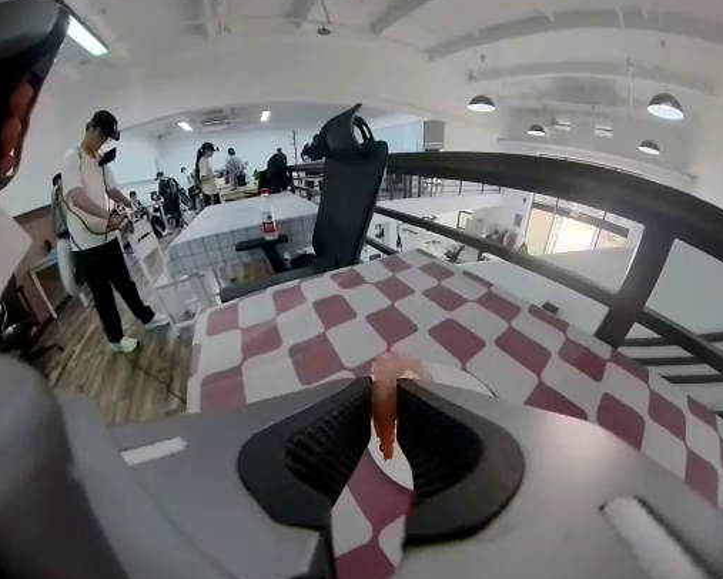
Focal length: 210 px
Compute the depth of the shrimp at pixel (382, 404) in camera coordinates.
I'd say 10.3 centimetres.
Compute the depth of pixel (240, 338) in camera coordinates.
I'd say 34.6 centimetres.
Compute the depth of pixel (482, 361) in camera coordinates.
I'd say 27.5 centimetres.
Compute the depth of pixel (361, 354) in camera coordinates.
I'd say 31.2 centimetres.
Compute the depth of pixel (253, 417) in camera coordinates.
I'd say 7.1 centimetres.
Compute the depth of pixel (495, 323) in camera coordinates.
I'd say 33.5 centimetres.
